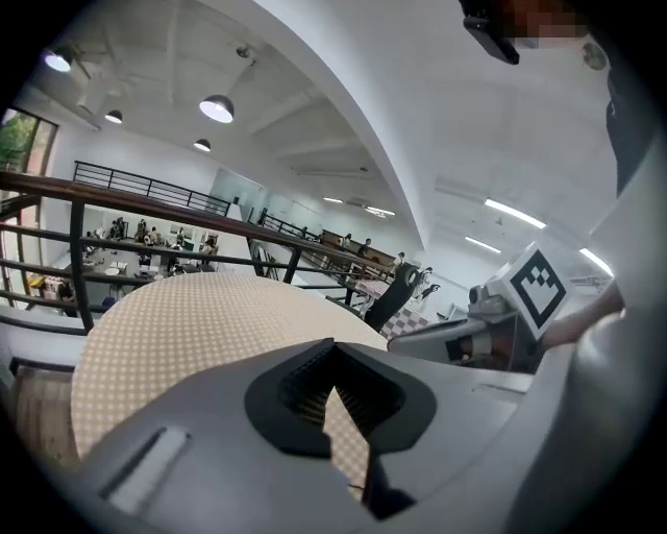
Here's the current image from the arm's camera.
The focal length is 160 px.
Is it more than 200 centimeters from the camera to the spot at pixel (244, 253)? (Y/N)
Y
